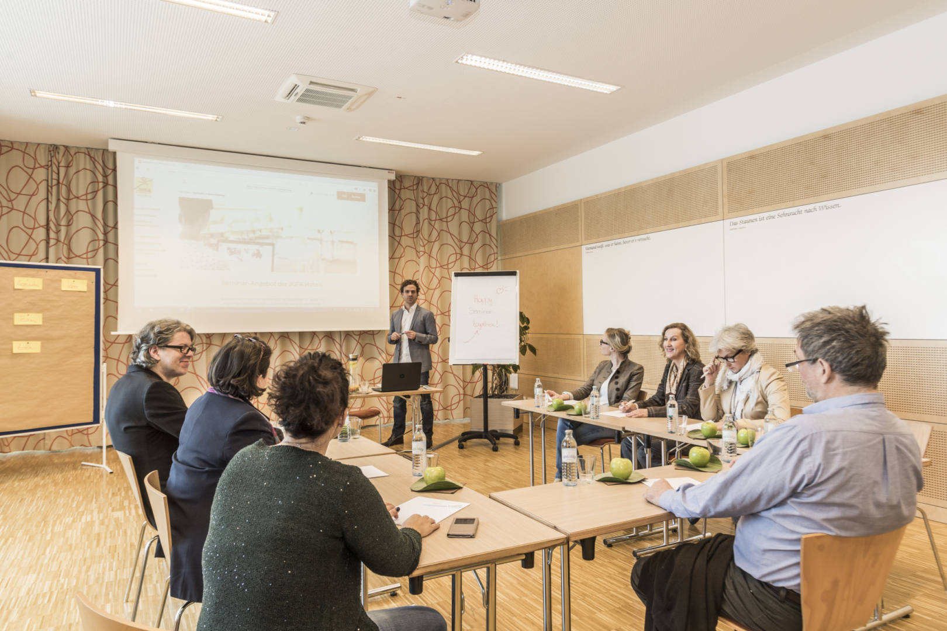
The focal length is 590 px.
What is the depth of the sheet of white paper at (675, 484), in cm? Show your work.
Edges: (645, 485), (700, 482)
Physical span ≈ 20.8 cm
Span in the image = √((700 − 645)² + (485 − 482)²) = 55 px
Depth = focal length × physical span / span in the image = 590 × 20.8 / 55 = 223.1 cm
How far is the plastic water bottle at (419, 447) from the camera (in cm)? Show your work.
Edges: (419, 423), (419, 477)
Physical span ≈ 22.5 cm
Span in the image = 477 − 423 = 54 px
Depth = focal length × physical span / span in the image = 590 × 22.5 / 54 = 245.8 cm
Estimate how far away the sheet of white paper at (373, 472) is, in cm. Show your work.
Edges: (358, 467), (388, 474)
Physical span ≈ 13.0 cm
Span in the image = √((388 − 358)² + (474 − 467)²) = 31 px
Depth = focal length × physical span / span in the image = 590 × 13.0 / 31 = 247.4 cm
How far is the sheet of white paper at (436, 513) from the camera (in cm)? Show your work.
Edges: (399, 511), (469, 504)
Physical span ≈ 24.0 cm
Span in the image = √((469 − 399)² + (511 − 504)²) = 70 px
Depth = focal length × physical span / span in the image = 590 × 24.0 / 70 = 202.3 cm
